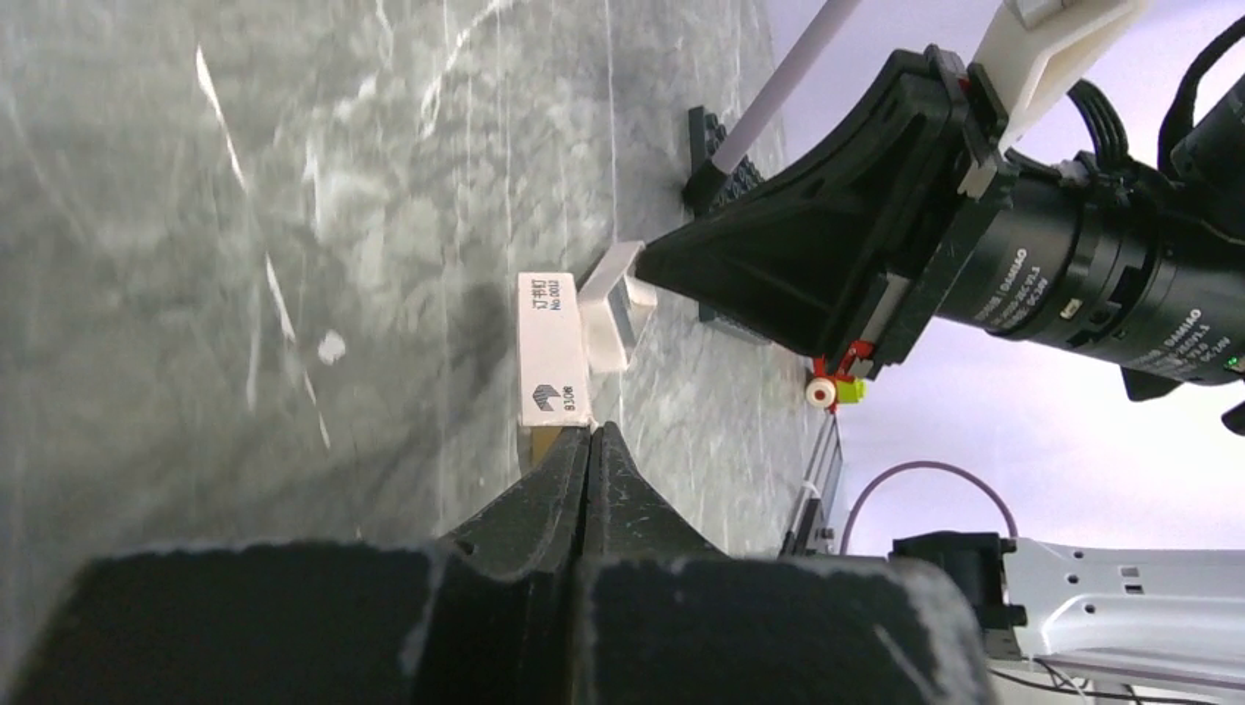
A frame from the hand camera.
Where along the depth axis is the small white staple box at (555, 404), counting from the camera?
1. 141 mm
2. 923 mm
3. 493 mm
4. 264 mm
1.
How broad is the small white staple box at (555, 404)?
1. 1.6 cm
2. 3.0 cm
1.
